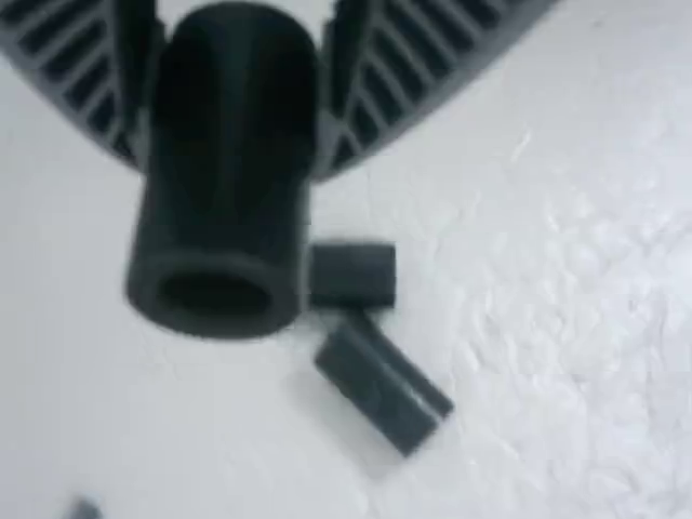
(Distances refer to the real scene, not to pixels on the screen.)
[INFO] the spot at (62, 129) to the spot at (531, 54) straight line: 0.23 metres
[INFO] the spot at (511, 70) distance from lens: 0.24 metres
[INFO] the spot at (421, 132) camera depth: 0.25 metres
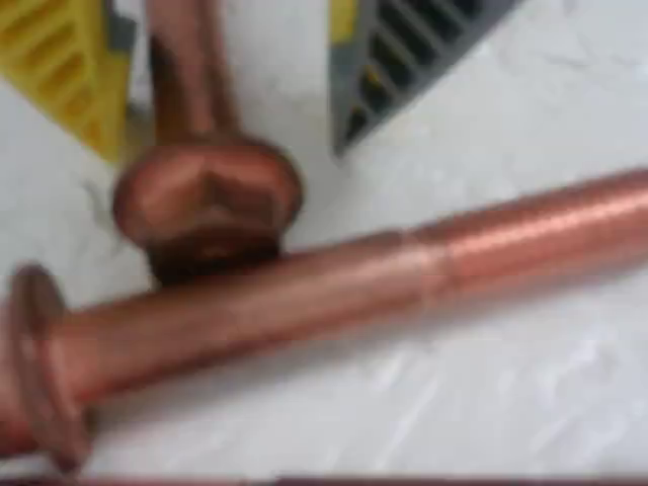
[INFO] the spot at (141, 53) distance from lens: 0.12 metres
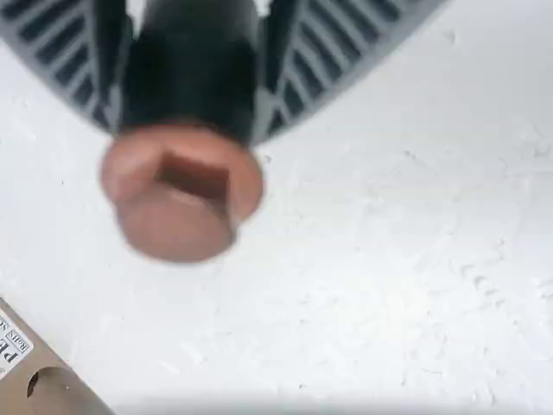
[INFO] the spot at (3, 134) distance from lens: 0.24 metres
